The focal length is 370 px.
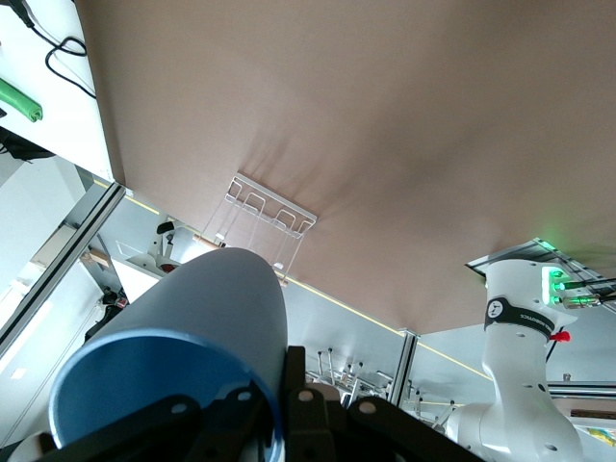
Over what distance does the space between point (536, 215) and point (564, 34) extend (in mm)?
348

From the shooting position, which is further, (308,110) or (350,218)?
(350,218)

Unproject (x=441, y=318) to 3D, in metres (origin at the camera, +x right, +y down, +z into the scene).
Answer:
(0.434, 0.284, 1.233)

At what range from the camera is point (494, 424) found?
0.627m

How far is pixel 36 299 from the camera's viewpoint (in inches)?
41.29

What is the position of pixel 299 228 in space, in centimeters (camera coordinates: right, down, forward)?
(-3.0, -1.1, 104.8)

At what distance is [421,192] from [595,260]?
367 millimetres

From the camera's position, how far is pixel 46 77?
87.4cm

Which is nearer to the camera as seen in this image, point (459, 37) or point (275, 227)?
point (459, 37)

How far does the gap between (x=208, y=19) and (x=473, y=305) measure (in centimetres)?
97.0

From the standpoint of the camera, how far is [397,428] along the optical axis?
0.330 ft

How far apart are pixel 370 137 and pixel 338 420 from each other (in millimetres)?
606

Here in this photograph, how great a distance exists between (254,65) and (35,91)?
69.7 cm

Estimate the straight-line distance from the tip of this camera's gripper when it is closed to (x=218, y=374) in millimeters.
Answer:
53

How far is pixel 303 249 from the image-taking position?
1.172 m

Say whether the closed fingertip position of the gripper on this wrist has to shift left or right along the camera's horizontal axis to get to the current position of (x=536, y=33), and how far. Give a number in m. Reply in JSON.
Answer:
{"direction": "right", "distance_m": 0.274}

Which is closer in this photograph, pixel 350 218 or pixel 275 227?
pixel 350 218

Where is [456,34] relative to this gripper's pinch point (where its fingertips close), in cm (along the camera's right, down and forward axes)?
(19.4, -30.8, 29.9)

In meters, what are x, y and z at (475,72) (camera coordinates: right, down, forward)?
(0.222, -0.214, 0.495)

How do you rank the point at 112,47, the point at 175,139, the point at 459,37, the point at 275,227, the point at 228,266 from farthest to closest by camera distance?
the point at 275,227 → the point at 175,139 → the point at 112,47 → the point at 459,37 → the point at 228,266

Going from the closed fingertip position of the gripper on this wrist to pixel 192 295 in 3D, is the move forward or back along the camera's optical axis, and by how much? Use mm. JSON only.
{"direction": "back", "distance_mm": 22}

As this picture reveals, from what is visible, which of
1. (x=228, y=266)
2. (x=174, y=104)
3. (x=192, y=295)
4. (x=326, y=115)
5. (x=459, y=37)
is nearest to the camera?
(x=192, y=295)

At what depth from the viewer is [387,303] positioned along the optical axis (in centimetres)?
129.7

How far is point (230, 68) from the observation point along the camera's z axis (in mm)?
647

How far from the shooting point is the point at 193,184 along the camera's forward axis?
3.486 ft

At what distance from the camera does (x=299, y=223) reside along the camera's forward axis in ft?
3.367

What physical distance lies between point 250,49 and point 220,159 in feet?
1.148
